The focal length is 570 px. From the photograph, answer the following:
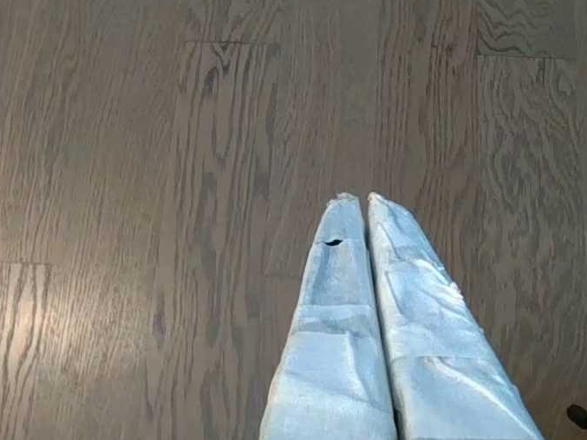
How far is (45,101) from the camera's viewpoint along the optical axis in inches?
30.38

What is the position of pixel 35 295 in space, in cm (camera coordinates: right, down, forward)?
(-32.2, 9.6, 70.6)

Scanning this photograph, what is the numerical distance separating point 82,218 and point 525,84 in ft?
1.983

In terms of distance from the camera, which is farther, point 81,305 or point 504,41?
point 504,41

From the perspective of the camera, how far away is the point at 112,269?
710mm

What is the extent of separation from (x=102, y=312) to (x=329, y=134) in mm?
364

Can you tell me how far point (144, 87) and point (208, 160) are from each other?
13.9cm

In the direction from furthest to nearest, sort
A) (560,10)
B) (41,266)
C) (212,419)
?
1. (560,10)
2. (41,266)
3. (212,419)

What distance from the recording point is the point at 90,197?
735 millimetres

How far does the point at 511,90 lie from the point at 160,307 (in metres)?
0.536

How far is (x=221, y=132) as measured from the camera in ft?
2.460

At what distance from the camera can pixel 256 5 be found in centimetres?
79.4

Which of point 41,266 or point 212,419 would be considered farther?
point 41,266

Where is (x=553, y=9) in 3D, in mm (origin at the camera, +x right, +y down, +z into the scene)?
(357, -288, 770)

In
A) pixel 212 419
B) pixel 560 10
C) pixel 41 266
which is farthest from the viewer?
pixel 560 10

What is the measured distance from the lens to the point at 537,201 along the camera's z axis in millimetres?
705

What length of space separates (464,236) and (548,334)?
6.13 inches

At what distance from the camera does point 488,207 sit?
707 millimetres

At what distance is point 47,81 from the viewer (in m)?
0.779

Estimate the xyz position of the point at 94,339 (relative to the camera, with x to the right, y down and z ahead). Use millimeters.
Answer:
(-244, 148, 690)

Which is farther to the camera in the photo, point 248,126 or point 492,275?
point 248,126

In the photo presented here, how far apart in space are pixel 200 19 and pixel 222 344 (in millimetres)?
445

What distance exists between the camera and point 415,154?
0.728 metres
